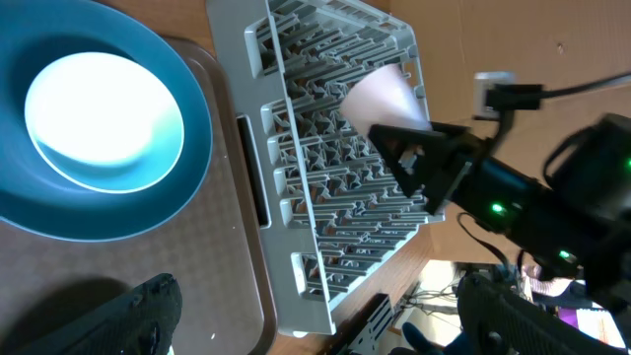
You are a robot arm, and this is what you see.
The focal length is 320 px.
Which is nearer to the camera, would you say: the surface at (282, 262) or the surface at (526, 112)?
surface at (282, 262)
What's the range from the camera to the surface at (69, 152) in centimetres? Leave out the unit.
27.9
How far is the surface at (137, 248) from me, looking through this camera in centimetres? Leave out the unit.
32.0
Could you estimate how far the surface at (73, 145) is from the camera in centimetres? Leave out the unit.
28.2
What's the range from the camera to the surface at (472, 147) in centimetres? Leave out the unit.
27.7
